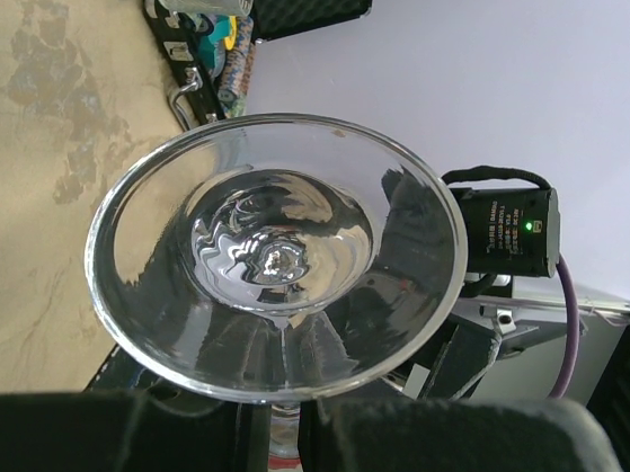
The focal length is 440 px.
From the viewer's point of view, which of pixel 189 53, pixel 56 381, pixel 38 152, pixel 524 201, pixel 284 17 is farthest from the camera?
pixel 284 17

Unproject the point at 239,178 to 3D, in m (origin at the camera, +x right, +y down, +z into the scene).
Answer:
(-0.019, -0.015, 0.113)

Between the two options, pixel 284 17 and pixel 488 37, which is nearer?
pixel 284 17

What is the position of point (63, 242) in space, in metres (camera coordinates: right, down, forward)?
(-0.199, 0.005, 0.344)

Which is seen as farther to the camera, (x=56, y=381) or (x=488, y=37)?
(x=488, y=37)

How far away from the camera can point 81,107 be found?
347mm

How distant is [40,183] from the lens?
0.309 meters

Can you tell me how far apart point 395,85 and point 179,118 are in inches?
18.64

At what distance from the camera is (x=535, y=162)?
89.4 centimetres

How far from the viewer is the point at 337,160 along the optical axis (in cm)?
11.2

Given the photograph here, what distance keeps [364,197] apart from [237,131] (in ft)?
0.119

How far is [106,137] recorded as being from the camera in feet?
1.273

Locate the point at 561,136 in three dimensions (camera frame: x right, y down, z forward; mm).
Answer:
(488, -196, 862)

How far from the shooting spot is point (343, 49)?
82.9 cm

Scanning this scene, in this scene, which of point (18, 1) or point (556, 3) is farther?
point (556, 3)

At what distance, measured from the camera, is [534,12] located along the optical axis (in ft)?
2.497

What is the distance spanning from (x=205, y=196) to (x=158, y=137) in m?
0.427

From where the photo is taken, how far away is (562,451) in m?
0.031

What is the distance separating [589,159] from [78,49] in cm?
91.7

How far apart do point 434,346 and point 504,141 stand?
776mm

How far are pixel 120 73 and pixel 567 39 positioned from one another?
764 millimetres

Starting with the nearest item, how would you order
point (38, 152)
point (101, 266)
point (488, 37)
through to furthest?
1. point (101, 266)
2. point (38, 152)
3. point (488, 37)

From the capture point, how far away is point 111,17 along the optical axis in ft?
1.221
